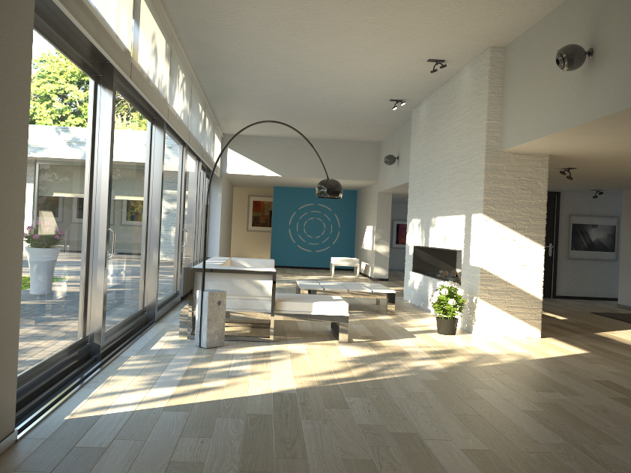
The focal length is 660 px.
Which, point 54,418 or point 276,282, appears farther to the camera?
point 276,282

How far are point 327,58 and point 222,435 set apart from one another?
5459 millimetres

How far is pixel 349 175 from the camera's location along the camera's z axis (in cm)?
1466

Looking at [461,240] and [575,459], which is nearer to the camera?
[575,459]

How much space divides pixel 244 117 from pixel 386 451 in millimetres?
9680

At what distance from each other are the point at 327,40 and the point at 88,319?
3.88 meters

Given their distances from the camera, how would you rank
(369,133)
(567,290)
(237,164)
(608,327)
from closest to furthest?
1. (608,327)
2. (567,290)
3. (369,133)
4. (237,164)

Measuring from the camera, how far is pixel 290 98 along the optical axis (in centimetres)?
1022

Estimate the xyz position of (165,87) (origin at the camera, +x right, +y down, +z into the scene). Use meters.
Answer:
(-1.50, -1.50, 6.64)

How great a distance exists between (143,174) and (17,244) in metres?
3.64

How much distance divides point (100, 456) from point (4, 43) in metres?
1.78

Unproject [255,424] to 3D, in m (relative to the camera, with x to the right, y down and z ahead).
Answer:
(-0.31, 0.98, 3.46)

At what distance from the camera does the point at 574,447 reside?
335 centimetres

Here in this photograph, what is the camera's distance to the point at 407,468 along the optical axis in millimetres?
2919

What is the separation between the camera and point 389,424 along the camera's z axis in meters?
3.59

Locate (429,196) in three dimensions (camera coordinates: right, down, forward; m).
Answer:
(1.60, -0.56, 9.30)

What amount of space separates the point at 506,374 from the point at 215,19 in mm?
4233

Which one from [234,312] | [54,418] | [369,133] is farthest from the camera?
[369,133]

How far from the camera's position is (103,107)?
492 centimetres

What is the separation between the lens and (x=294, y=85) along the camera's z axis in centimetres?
926

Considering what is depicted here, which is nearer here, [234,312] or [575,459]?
[575,459]

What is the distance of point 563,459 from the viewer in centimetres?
315

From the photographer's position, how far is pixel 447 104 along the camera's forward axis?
28.3ft
